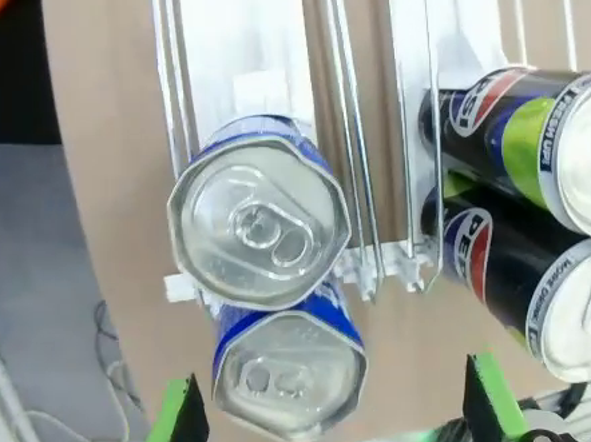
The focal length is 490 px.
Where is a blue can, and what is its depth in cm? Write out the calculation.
Pixel: (289, 366)
Edge pixels: (213, 385), (363, 350)
Size in pixels = √((363 - 213)² + (385 - 350)²) = 154 px
Physical size ≈ 5.0 cm
Distance = focal length × physical size / size in pixels = 490 × 5.0 / 154 = 15.9 cm
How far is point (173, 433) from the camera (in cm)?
11.7
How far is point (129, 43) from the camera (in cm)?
24.7
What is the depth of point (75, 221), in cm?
116.0
